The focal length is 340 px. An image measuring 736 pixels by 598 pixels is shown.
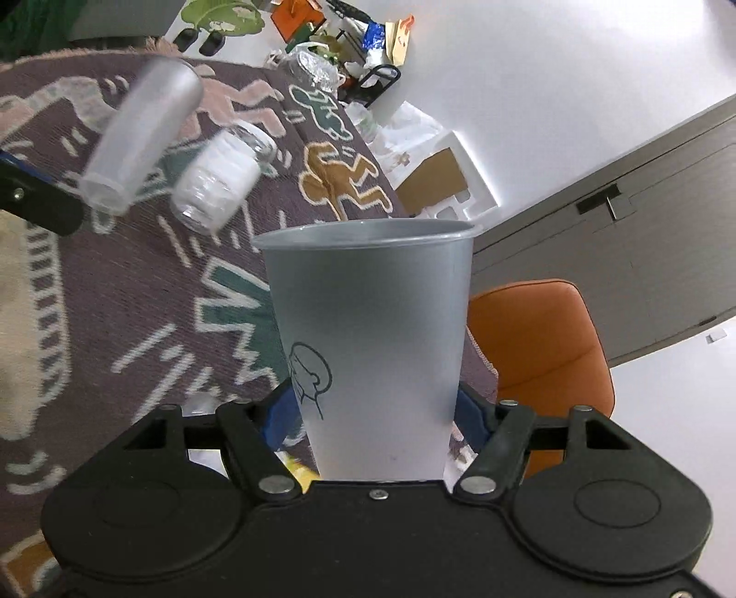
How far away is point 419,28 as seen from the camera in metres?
1.447

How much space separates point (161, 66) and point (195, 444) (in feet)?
1.120

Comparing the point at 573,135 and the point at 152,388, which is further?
the point at 573,135

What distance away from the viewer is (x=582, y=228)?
133.0 cm

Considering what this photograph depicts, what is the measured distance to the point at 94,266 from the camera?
207 mm

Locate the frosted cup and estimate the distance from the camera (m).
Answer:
(373, 341), 0.091 m

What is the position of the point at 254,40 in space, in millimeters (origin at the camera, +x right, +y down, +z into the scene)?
(-797, -1692, 1610)

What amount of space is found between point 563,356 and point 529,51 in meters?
1.445

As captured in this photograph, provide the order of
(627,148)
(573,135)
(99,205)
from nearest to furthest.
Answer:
1. (99,205)
2. (627,148)
3. (573,135)

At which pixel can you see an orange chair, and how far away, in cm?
[543,341], 67.8 cm

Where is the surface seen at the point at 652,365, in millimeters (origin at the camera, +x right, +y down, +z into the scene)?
(1221, 273, 1147)

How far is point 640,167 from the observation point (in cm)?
107.4

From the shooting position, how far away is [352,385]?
97 millimetres

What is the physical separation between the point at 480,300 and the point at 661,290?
118.4 centimetres

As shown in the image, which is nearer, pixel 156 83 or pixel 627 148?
pixel 156 83

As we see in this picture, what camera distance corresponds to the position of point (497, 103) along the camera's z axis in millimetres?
1381

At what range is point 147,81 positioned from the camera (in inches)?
8.50

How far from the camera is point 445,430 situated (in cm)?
11.3

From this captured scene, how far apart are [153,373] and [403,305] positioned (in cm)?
22.9
